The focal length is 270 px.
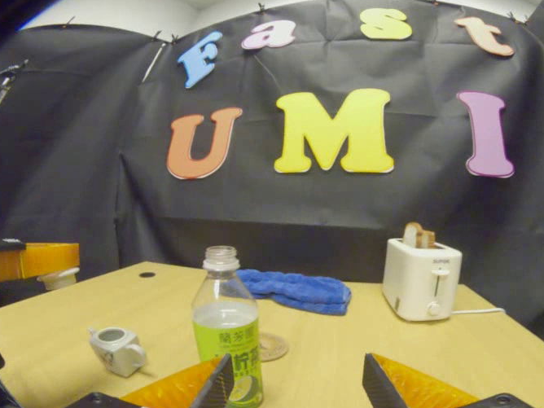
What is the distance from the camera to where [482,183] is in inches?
21.15

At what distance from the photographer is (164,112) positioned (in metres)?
1.121

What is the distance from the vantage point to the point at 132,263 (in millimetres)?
1070

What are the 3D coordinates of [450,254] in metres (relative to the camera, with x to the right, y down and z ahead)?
(0.336, 0.097, 0.401)

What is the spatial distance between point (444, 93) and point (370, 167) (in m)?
0.381

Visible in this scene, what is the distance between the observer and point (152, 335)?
38.6 cm

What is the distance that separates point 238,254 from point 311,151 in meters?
0.448

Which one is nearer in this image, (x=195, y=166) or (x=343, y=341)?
(x=343, y=341)

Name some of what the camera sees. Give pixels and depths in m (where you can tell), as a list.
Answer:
- boxy cream toaster (421,278): 0.413 m
- small white ceramic teapot (116,348): 0.237 m
- water bottle (228,335)
- teapot lid (59,276)

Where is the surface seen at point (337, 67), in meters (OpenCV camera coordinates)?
(0.206, -0.561, 0.786)

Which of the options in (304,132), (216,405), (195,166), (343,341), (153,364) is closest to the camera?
(216,405)

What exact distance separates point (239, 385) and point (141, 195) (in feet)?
3.506

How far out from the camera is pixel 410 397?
0.217ft

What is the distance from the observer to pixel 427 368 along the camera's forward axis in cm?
24.9

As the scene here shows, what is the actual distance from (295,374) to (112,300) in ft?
1.736

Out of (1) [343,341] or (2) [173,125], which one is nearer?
(1) [343,341]

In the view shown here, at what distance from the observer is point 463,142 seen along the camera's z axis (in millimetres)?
564

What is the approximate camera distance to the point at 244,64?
973 mm
